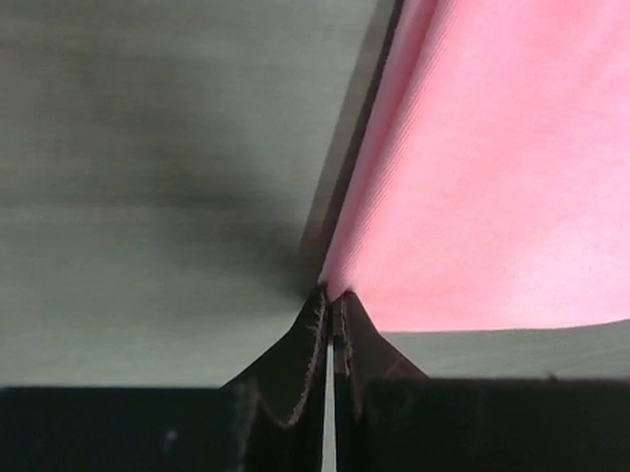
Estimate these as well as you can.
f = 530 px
> dist the pink cloth near (561, 125) to point (33, 76)?
Approximately 12.5 centimetres.
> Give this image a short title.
Gripper at a fabric corner
> For point (293, 214) and point (439, 345), whose distance to the camera is larger?
Point (439, 345).
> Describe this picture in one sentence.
A black gripper is at the corner of a piece of pink fabric lying on a dull grey-green surface.
> Which is further into the scene, point (33, 76) or the pink cloth near (561, 125)?
The pink cloth near (561, 125).
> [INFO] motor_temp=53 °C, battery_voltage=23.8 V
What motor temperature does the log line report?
The log line reports a motor temperature of 53 °C.
> Give me the range from the camera to point (125, 22).
Approximately 9.5 centimetres.
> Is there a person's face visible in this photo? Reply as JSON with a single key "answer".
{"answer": "no"}
